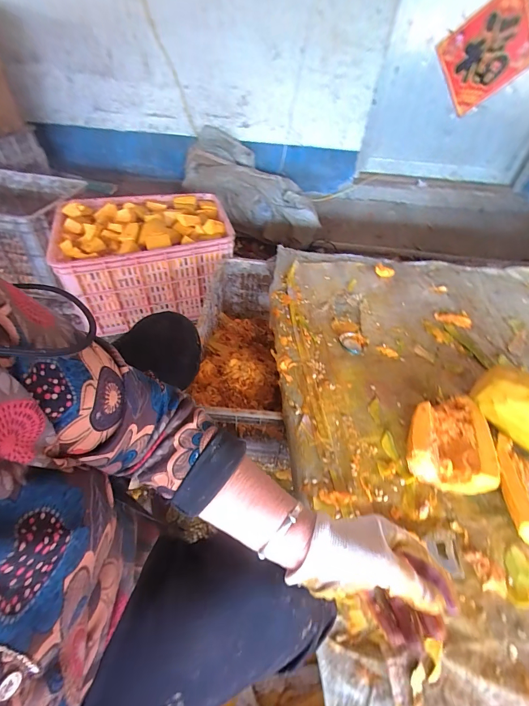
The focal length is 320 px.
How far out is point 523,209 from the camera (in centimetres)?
170.8

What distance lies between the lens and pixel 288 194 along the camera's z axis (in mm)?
1445

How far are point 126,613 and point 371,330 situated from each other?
679mm

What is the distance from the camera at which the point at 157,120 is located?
149.6 centimetres

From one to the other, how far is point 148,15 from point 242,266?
0.99m

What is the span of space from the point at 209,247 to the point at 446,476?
0.81 m

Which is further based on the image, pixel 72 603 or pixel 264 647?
pixel 264 647

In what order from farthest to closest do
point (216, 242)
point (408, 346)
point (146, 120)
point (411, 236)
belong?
point (411, 236), point (146, 120), point (216, 242), point (408, 346)

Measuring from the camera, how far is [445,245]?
1707 millimetres

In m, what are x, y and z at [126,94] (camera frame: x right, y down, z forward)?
(-0.597, -1.116, 1.400)

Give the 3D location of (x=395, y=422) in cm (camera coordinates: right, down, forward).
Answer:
(25.2, 13.5, 62.4)

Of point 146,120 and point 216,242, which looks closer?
point 216,242

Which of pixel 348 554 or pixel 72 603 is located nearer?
pixel 72 603

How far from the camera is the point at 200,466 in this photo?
30.7cm

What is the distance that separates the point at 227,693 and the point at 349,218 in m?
1.85

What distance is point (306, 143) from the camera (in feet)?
5.19

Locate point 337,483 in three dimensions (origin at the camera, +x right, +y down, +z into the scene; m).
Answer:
(0.122, 0.216, 0.538)

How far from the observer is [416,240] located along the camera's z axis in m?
1.70

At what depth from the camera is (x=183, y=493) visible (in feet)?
1.02

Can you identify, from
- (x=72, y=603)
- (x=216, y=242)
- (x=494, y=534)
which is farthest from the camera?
(x=216, y=242)

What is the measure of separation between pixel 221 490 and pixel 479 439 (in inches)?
17.72

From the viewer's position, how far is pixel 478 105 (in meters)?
1.55

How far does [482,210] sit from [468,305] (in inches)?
49.93
